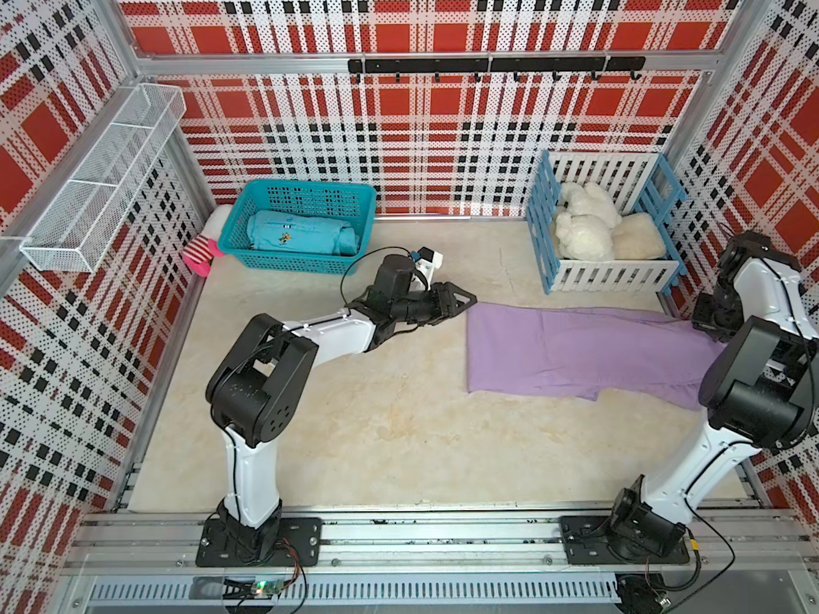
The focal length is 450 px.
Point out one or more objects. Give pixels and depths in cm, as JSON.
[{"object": "black hook rail", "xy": [597, 65], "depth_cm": 90.4}, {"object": "white fluffy plush toy", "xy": [588, 217], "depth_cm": 101.8}, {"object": "blue white slatted crate", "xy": [646, 183], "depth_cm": 115.2}, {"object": "teal plastic basket", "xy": [309, 227], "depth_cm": 109.7}, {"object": "folded teal garment", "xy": [310, 232], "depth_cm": 109.4}, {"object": "cream fluffy cushion", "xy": [637, 237], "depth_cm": 107.6}]
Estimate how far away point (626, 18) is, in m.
0.870
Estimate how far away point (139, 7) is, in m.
0.844
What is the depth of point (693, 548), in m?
0.723
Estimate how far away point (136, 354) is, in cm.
94.0
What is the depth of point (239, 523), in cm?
63.5
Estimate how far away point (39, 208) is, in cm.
66.3
